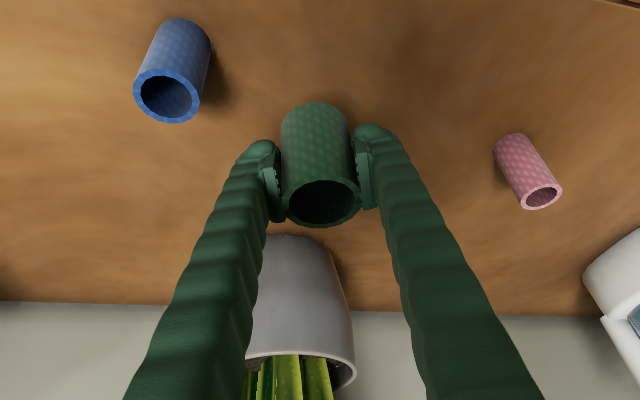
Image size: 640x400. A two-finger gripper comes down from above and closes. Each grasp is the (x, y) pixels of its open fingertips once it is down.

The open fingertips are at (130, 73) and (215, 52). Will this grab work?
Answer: Yes

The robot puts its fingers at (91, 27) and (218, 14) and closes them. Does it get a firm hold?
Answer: No

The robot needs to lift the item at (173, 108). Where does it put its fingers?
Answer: [[125, 48], [222, 88]]

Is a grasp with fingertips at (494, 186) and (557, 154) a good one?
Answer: Yes

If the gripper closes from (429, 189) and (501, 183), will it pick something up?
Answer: No

